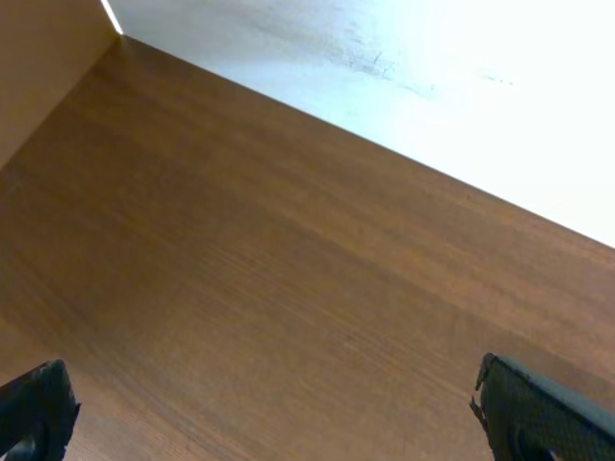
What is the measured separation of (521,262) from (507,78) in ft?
0.73

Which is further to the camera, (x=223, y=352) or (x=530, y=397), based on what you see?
(x=223, y=352)

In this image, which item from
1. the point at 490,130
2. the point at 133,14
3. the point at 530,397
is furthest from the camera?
the point at 133,14

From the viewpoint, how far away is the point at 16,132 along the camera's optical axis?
0.56 m

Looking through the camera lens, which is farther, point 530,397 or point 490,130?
point 490,130

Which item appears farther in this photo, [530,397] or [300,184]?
[300,184]

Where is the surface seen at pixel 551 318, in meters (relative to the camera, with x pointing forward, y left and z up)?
(0.481, -0.269, -0.097)

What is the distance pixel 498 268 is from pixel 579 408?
1.532 feet

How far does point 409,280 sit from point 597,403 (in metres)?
0.22

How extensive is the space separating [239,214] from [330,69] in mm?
205

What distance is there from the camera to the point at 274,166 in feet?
1.83

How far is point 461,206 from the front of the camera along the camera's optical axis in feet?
1.75

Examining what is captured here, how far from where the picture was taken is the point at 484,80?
397mm

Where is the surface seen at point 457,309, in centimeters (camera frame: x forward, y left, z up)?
(48.6, -16.9, -8.9)

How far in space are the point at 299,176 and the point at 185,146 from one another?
164 mm

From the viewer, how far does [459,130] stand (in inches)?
18.61

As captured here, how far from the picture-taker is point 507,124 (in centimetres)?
42.9

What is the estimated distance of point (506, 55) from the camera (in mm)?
365

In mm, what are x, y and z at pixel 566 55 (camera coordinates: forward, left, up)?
(339, -200, 136)

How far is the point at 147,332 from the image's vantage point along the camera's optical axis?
48.0 cm

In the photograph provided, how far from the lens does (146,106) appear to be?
600 millimetres

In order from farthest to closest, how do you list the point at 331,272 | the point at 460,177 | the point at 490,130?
the point at 460,177, the point at 331,272, the point at 490,130

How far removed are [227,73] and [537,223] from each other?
17.96 inches
